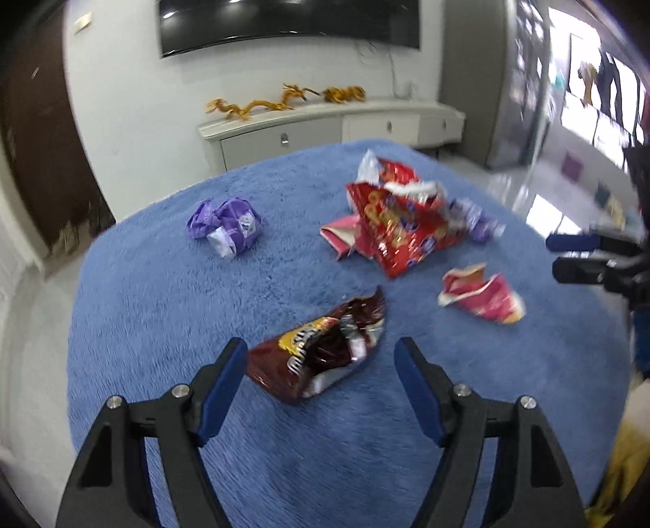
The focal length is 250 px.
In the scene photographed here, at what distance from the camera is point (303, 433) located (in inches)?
5.23

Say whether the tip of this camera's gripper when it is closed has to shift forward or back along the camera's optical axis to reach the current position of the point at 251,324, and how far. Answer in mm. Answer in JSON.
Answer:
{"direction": "forward", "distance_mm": 57}

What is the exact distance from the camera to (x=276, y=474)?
11.4 cm

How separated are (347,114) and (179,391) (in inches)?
50.57

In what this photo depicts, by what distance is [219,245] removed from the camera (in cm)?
22.0

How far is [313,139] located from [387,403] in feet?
3.79

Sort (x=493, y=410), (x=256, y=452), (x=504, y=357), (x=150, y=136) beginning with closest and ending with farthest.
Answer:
(x=493, y=410)
(x=256, y=452)
(x=504, y=357)
(x=150, y=136)

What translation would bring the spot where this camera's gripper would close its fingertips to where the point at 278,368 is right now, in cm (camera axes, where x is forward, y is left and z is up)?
(0.7, 2.5, -2.1)

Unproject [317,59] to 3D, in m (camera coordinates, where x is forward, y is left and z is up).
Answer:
(0.991, 0.023, 1.177)

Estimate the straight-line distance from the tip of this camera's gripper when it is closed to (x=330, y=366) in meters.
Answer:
0.03

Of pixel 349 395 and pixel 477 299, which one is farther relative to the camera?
pixel 477 299

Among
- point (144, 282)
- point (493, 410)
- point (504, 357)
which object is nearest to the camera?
point (493, 410)

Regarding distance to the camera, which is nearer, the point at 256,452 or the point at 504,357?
the point at 256,452

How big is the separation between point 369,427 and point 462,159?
212.5cm

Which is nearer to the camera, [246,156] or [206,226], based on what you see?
[206,226]

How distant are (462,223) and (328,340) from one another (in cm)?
18.7

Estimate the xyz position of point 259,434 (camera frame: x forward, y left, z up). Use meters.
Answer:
(0.132, 0.040, -0.102)

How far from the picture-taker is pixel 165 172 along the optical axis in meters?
1.02

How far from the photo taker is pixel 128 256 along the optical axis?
0.811 ft

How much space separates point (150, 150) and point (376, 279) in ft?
4.17

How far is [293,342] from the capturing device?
141 millimetres

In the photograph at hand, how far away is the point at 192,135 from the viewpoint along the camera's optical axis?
3.204 ft

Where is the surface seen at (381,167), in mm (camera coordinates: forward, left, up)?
(306, -80, 141)

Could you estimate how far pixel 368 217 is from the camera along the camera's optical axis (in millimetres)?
201

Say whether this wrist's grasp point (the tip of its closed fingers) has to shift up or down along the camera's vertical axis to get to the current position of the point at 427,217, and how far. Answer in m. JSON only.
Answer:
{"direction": "up", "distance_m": 0.080}

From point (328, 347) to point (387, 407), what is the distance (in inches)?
2.28

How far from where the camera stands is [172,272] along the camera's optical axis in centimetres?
22.7
